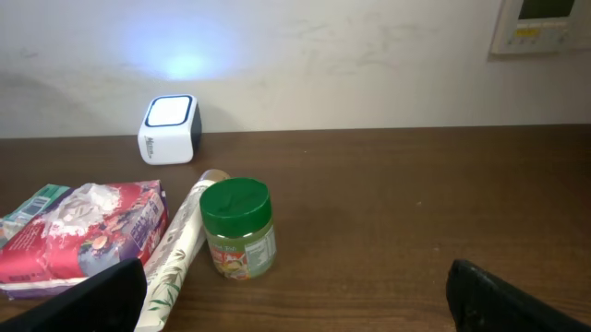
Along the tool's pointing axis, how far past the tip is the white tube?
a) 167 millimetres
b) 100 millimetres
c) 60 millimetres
a)
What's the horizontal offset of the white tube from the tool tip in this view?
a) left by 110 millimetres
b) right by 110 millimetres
a)
